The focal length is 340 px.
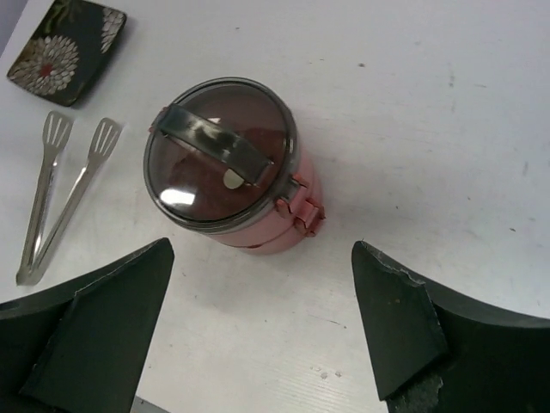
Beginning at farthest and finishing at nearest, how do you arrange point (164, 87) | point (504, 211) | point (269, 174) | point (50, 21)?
point (50, 21), point (164, 87), point (504, 211), point (269, 174)

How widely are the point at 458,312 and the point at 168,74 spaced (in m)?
0.56

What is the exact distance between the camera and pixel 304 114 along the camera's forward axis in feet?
1.47

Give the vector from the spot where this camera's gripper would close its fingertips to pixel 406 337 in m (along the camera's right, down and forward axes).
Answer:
(0.042, 0.017, -0.060)

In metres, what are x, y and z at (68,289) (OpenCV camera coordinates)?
(-0.055, 0.020, 0.088)

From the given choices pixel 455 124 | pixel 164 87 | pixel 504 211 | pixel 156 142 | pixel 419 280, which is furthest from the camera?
pixel 164 87

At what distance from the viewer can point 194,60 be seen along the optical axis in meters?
0.53

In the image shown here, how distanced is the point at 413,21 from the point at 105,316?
19.77 inches

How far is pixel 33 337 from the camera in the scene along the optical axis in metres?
0.07

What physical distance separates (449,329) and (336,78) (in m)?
0.43

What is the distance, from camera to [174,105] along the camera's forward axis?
0.28 meters

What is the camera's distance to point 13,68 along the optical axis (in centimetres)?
60.5

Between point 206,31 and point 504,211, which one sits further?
point 206,31

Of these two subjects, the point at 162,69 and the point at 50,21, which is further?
the point at 50,21

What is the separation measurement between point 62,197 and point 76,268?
0.403ft

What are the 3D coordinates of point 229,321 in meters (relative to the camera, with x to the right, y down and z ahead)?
(-0.054, 0.131, 0.401)

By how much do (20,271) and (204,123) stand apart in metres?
0.42

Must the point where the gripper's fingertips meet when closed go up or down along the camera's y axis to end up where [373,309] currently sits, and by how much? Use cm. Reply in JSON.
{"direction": "down", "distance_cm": 1.8}

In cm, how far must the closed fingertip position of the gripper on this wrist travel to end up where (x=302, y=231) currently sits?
22.2

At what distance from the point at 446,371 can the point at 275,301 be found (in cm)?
33.3

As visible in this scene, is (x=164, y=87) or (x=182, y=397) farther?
(x=164, y=87)

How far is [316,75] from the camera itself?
1.505ft

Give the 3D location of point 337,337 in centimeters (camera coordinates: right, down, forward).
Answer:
(6.7, 13.7, 36.4)

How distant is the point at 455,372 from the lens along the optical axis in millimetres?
66

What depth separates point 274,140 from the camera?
277mm

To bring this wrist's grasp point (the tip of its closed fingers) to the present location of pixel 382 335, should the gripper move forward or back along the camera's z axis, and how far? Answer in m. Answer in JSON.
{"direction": "back", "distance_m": 0.040}

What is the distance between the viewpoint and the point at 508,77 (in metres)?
0.39
